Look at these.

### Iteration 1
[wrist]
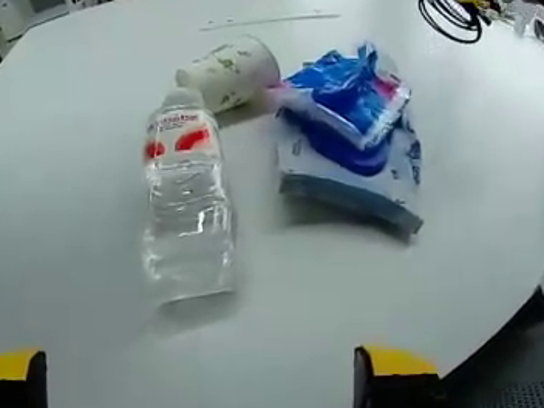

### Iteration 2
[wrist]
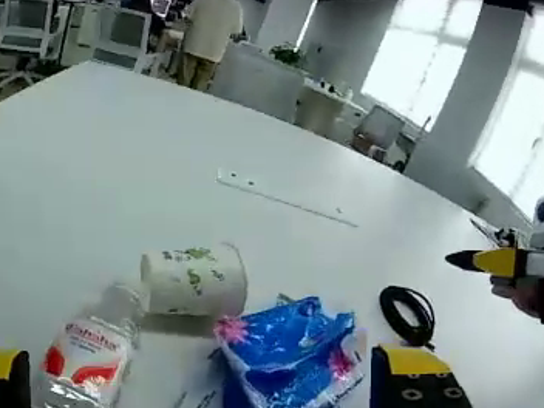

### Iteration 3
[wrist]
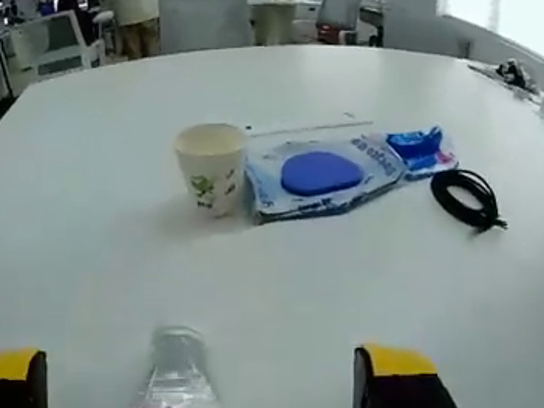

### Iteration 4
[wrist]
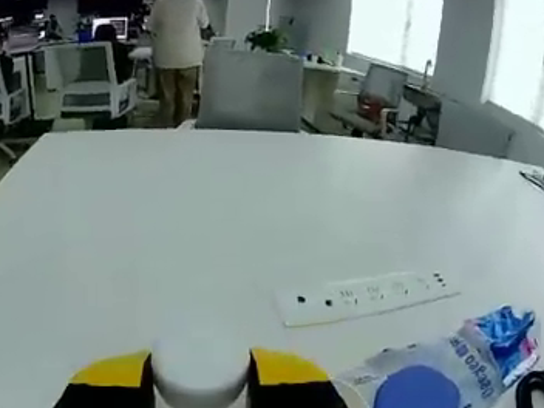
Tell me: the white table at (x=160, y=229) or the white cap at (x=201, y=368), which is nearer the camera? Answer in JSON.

{"value": "white cap"}

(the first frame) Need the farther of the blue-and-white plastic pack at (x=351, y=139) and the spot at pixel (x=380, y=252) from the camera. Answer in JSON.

{"value": "blue-and-white plastic pack at (x=351, y=139)"}

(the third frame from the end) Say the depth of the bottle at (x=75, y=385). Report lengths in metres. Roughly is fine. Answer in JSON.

{"value_m": 0.13}

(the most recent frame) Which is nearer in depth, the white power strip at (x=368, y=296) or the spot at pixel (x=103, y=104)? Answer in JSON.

{"value": "white power strip at (x=368, y=296)"}

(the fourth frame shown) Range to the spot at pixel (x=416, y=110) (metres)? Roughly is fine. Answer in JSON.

{"value_m": 2.78}

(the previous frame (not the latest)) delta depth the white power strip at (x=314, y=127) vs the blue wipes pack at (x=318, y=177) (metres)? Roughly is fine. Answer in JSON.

{"value_m": 0.13}

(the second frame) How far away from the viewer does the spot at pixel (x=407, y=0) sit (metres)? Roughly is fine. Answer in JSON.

{"value_m": 3.76}

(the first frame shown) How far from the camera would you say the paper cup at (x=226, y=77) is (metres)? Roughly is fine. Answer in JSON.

{"value_m": 0.27}

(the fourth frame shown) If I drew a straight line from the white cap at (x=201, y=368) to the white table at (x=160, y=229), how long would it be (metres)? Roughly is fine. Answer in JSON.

{"value_m": 0.36}

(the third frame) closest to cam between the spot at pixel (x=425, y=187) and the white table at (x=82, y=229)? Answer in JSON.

{"value": "white table at (x=82, y=229)"}

